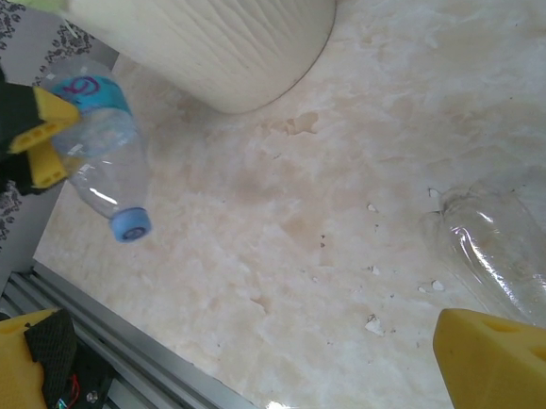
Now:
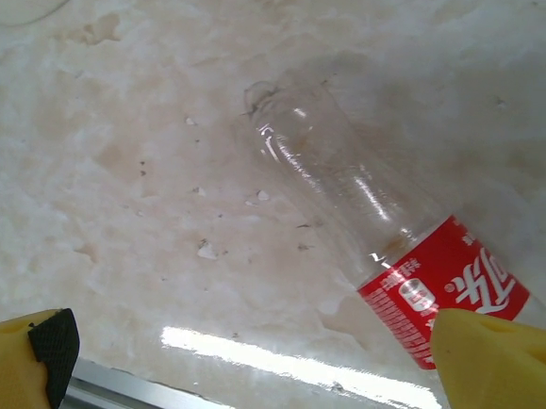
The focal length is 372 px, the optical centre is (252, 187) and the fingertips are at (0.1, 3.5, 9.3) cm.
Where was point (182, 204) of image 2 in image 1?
[355, 278]
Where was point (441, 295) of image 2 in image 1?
out of view
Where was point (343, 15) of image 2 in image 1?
[536, 133]
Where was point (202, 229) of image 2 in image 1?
[372, 305]
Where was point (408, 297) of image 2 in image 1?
out of view
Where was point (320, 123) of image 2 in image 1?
[507, 227]
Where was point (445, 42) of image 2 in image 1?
out of view
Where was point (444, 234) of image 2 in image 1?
out of view
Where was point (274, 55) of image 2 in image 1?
[461, 161]
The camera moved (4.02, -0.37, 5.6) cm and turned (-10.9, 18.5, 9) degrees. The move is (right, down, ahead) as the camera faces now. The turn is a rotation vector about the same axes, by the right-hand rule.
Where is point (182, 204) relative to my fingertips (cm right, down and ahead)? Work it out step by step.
In image 1: (355, 278)
Lens distortion: small
Corrected for the turn = (355, 278) rotated by (10.9, -18.5, -9) degrees = (238, 196)
Shift in x = 238 - 182 = 56 px
Pixels from centre = 238 - 252 = -14 px
Depth = (focal length * move right - pixels from centre * move ahead) / shift = (372 * 4.02 - (-14) * 5.6) / 56 = (1495.44 - (-78.4)) / 56 = 1573.84 / 56 = 28.1 cm
Right of the camera = (x - centre x) * depth / focal length = (182 - 252) * 28.1 / 372 = -5.3 cm
Down from the camera = (y - centre y) * depth / focal length = (204 - 187) * 28.1 / 372 = 1.3 cm
From the fingertips = (right, down, depth) - fingertips = (-5.3, 1.3, 28.1) - (0.1, 3.5, 9.3) = (-5.4, -2.2, 18.8) cm
Would the fingertips close on that exact spot? no
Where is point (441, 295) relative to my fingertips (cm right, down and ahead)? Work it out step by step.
In image 1: out of view, so can't triangulate
Depth ~ 15.5 cm
Right of the camera = (x - centre x) * depth / focal length = (441 - 252) * 15.5 / 372 = 7.9 cm
Down from the camera = (y - centre y) * depth / focal length = (295 - 187) * 15.5 / 372 = 4.5 cm
From the fingertips = (right, down, depth) - fingertips = (7.9, 4.5, 15.5) - (0.1, 3.5, 9.3) = (7.8, 1.0, 6.2) cm
Would the fingertips close on that exact spot? no
